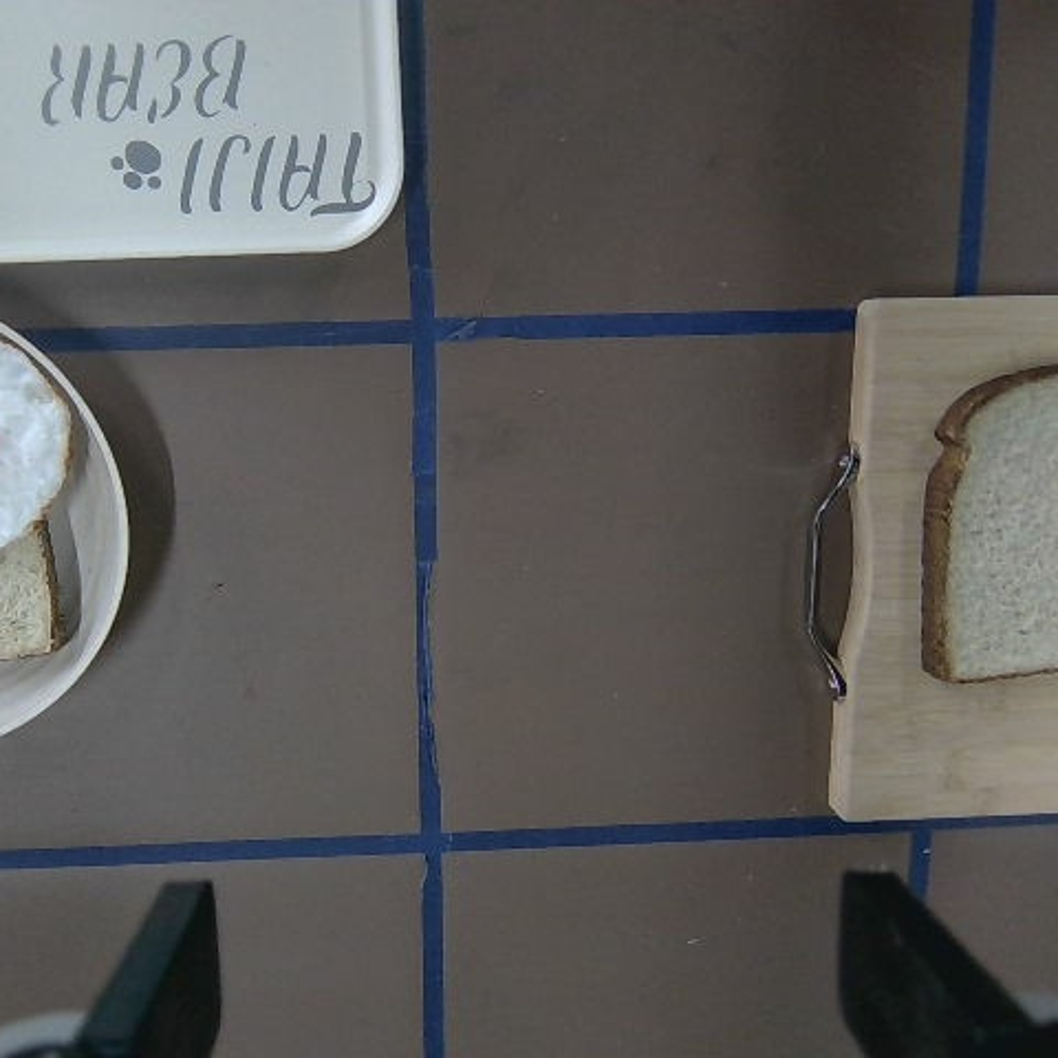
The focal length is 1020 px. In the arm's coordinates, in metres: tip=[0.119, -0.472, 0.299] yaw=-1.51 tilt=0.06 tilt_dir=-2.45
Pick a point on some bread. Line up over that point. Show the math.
Bread: at (1037, 486)
Going straight down, the gripper lands at: (451, 565)
Gap right in the picture ≈ 0.255 m
Gap up in the picture ≈ 0.034 m
Picture right, in the arm's axes = (cos(yaw), sin(yaw)) = (cos(-1.51), sin(-1.51)) = (0.061, -0.998)
Picture up, in the arm's axes = (-sin(yaw), cos(yaw)) = (0.998, 0.061)
Move = gap right × picture right + gap up × picture up = 0.255 × (0.061, -0.998) + 0.034 × (0.998, 0.061) = (0.049, -0.252) m
Target = tip + move = (0.119, -0.472) + (0.049, -0.252) = (0.168, -0.724) m
Distance to move = √(0.049² + (-0.252)²) = 0.257 m
Lined up already (within 0.02 m)? 0.257 ≥ 0.02, so no
